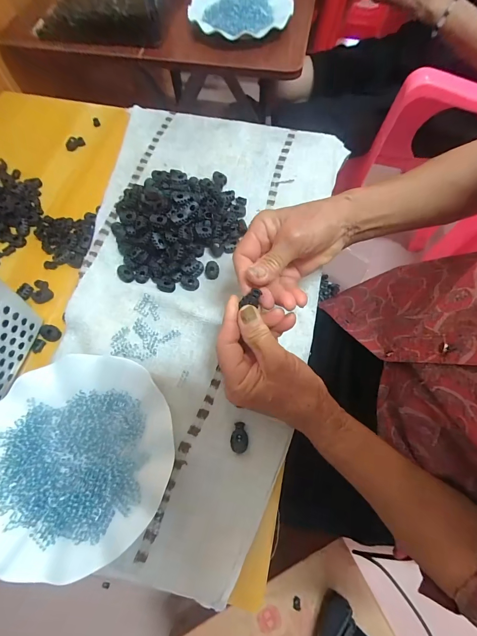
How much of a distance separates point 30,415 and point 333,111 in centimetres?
81.6

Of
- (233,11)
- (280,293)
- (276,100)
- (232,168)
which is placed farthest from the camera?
(276,100)

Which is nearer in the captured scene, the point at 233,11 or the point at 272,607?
the point at 272,607

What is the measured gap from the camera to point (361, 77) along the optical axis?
0.639 m

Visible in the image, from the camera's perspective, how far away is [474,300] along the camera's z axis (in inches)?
9.83

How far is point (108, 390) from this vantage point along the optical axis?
0.306m

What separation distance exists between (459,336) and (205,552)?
11.46 inches

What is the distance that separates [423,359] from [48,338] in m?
0.398

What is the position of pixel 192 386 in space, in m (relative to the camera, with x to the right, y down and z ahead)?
(-0.049, 0.073, 0.322)

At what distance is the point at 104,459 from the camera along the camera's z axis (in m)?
0.281

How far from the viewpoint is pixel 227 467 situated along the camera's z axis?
11.42 inches

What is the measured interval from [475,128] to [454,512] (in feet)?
2.496

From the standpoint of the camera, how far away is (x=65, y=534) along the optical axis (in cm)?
25.4

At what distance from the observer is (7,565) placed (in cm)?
24.1

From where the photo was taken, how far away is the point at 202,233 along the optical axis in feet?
1.232

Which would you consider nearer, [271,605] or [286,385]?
[286,385]

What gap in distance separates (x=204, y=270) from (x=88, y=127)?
0.385 m

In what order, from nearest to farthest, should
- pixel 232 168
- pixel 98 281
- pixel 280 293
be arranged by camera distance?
1. pixel 280 293
2. pixel 98 281
3. pixel 232 168

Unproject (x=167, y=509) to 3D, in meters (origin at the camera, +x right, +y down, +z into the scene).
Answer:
(-0.066, 0.177, 0.278)

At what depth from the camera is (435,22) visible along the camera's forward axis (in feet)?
1.754

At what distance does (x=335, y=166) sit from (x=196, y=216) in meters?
0.237

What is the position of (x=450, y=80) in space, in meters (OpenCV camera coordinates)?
(0.377, -0.422, 0.534)

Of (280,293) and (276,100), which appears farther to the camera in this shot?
(276,100)
